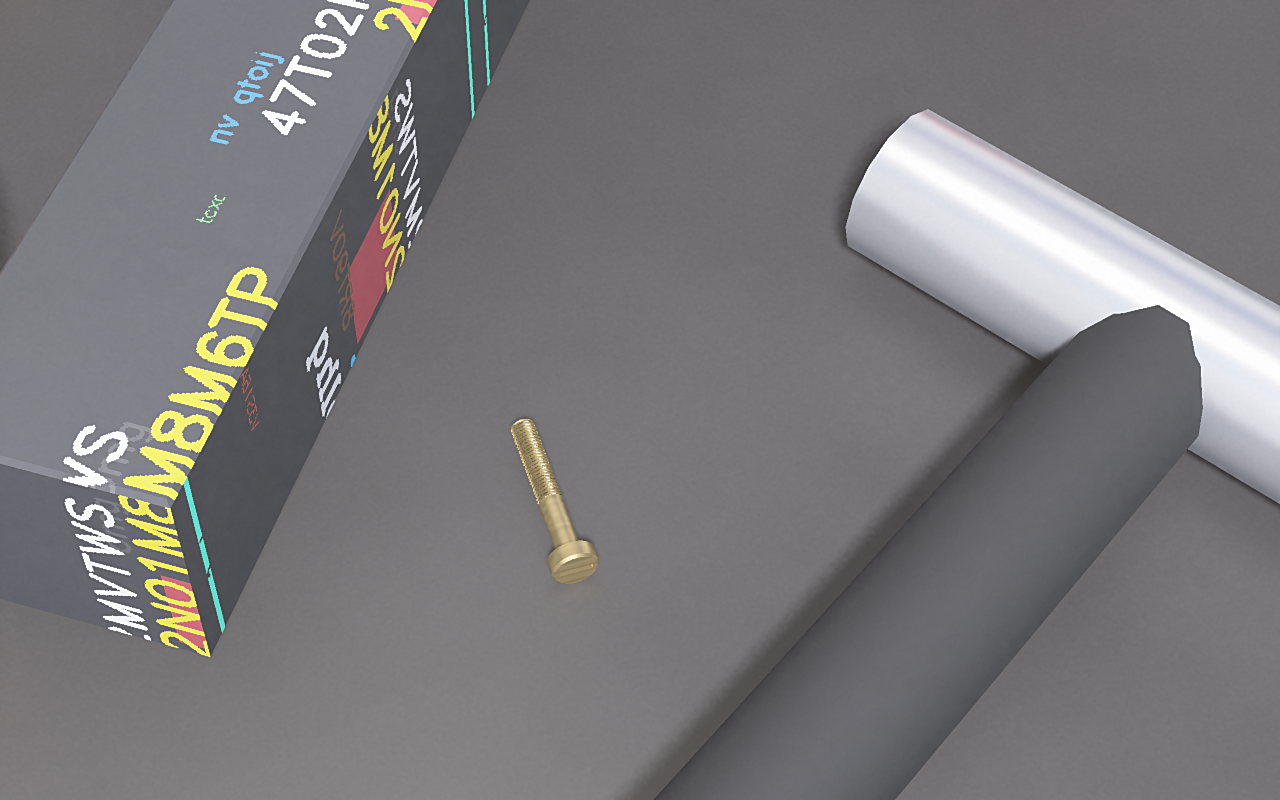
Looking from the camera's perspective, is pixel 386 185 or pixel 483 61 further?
pixel 483 61

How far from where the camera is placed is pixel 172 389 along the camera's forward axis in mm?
308

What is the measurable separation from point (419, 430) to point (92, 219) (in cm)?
6.2

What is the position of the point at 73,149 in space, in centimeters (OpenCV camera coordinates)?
(-10.1, -4.5, 39.2)

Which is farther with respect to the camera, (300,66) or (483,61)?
(483,61)

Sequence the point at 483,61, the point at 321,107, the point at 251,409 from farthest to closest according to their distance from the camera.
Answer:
the point at 483,61 → the point at 321,107 → the point at 251,409

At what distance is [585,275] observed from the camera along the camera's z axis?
37.5 centimetres

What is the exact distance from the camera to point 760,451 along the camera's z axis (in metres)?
0.353

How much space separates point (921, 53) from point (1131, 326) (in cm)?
9.3

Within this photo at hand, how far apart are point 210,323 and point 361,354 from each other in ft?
0.168

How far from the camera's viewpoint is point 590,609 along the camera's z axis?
33.5 cm

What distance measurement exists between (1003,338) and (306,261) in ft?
0.374

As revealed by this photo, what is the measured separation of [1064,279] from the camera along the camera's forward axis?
0.345 metres

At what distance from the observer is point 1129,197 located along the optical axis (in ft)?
1.274

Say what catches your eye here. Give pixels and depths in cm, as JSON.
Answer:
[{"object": "bolt", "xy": [557, 520], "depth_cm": 33.8}]

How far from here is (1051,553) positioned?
31.6 cm

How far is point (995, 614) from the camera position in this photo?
12.17 inches

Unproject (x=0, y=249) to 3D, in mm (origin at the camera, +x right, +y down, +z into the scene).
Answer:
(-110, -26, 377)
